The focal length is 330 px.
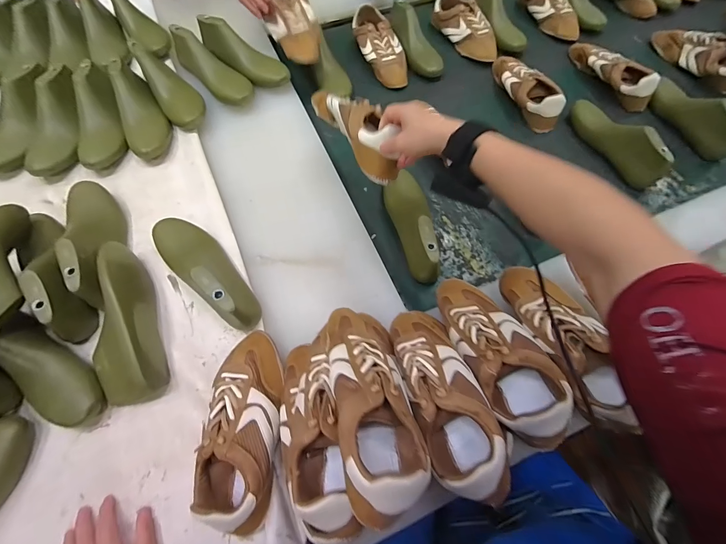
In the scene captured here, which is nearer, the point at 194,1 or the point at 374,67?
the point at 374,67

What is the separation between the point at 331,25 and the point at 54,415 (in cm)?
102.6

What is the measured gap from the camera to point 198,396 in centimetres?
48.0

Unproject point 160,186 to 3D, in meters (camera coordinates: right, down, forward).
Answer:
(-0.399, -0.169, 0.652)

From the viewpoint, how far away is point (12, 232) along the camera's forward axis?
1.673ft

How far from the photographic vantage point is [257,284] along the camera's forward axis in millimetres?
557

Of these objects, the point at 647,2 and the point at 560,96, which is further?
the point at 647,2

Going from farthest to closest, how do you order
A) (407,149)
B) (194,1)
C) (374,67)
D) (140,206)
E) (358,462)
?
(194,1) → (374,67) → (140,206) → (407,149) → (358,462)

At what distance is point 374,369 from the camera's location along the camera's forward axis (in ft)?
1.214

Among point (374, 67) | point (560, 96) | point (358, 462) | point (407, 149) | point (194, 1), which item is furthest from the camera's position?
point (194, 1)

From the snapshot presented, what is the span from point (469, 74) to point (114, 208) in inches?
34.06

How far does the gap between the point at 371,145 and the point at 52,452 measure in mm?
606

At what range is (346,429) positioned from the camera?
0.311 metres

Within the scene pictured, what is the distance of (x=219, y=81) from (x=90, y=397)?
645 millimetres

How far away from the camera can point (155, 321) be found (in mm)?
517

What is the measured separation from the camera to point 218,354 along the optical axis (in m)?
0.511

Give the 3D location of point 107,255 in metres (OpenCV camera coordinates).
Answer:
(-0.387, -0.025, 0.500)

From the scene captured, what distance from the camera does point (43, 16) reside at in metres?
0.745

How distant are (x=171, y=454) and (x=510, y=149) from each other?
0.566 m

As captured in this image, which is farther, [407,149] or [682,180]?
[682,180]

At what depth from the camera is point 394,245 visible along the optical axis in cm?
64.3

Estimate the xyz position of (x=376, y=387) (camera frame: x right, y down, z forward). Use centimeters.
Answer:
(1.4, 11.9, 34.0)

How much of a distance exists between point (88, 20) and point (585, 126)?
3.859 feet
